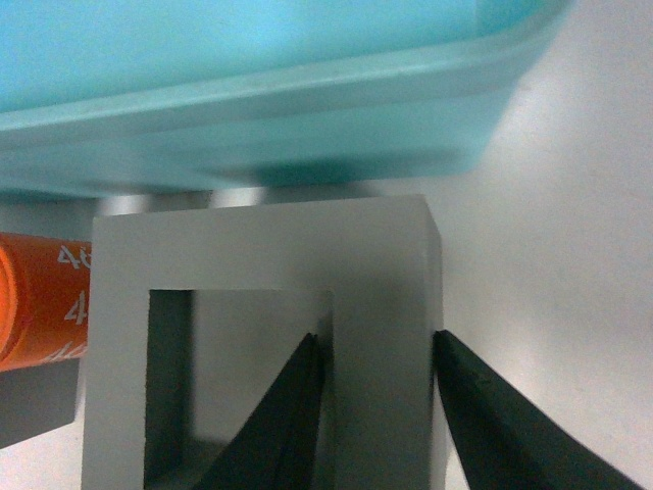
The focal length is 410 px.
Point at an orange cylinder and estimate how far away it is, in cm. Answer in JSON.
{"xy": [44, 271], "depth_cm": 12.9}
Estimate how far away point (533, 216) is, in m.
0.15
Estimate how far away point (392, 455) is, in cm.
8.2
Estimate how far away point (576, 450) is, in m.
0.06
